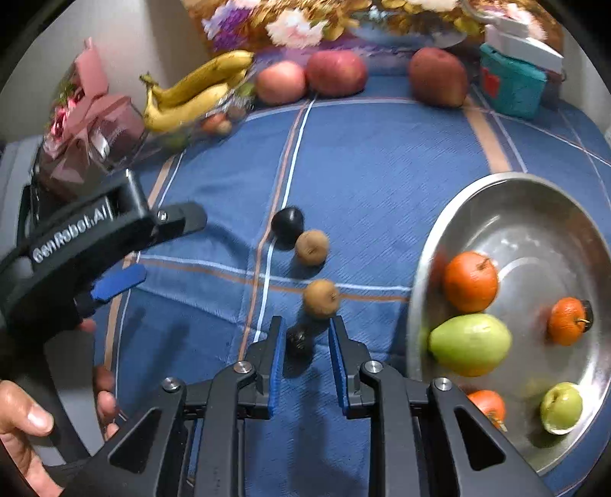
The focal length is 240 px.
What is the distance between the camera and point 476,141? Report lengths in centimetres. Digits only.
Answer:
16.4
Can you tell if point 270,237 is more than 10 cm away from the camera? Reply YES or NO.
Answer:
YES.
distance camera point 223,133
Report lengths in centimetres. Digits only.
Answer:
27.5
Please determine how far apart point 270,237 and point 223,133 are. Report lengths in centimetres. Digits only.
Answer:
19.3
